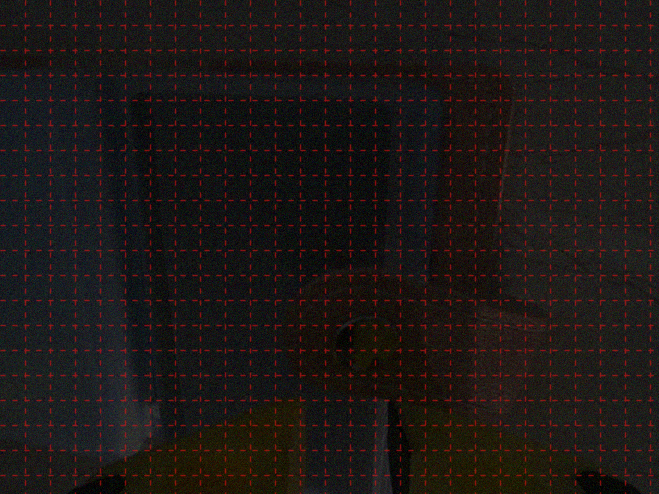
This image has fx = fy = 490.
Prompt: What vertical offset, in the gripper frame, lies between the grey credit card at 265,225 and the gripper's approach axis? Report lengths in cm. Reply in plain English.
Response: About 3.1 centimeters up.

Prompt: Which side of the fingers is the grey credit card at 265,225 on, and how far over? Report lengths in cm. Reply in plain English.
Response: 1.7 centimeters to the left or so.

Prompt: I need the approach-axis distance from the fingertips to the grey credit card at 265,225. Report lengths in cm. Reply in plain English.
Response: Around 2.2 centimeters forward.

